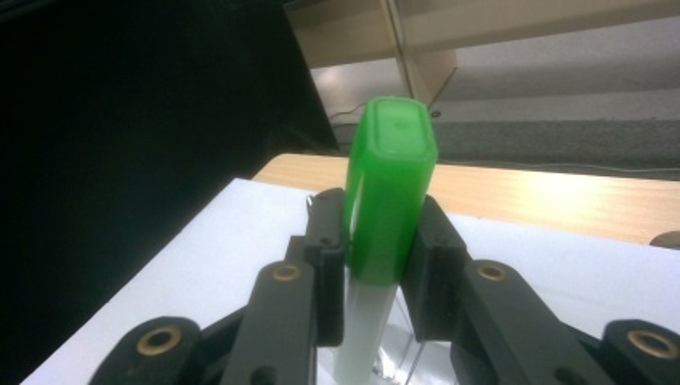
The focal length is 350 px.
What length does the green cap have?
A: 2 in
B: 3 in
A
is the green cap thinner than 1.7 in across
A: No
B: Yes
B
